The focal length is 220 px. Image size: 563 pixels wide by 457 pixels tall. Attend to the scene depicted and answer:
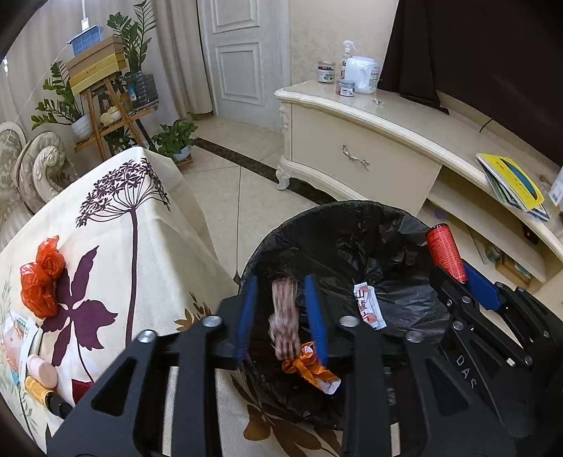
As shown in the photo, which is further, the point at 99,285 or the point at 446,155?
the point at 446,155

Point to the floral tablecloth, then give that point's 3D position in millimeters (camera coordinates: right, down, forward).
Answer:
(133, 253), at (-121, 21, 148)

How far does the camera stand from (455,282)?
4.19 inches

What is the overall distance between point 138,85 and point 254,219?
96.9 centimetres

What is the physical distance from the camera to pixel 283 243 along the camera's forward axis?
25.5 centimetres

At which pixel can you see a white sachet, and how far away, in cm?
[368,305], 26.2 cm

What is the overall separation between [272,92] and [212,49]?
747 millimetres

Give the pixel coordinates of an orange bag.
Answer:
(41,278)

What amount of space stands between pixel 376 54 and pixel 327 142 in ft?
2.104

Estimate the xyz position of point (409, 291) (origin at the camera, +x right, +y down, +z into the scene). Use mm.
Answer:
(179, 89, 258)

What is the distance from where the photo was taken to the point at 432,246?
141 millimetres

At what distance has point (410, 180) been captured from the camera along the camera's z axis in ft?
2.009

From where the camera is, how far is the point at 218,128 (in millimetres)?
1656

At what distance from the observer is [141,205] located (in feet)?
0.601

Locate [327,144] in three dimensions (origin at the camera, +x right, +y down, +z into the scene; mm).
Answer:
(174, -322, 776)

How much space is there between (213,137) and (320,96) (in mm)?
1140

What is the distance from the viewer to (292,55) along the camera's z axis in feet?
3.444

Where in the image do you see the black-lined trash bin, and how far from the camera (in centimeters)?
(352, 225), 29.3 centimeters

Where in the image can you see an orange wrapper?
(309,370)

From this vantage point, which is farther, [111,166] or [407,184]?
[407,184]

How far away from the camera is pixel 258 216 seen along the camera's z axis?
1015mm
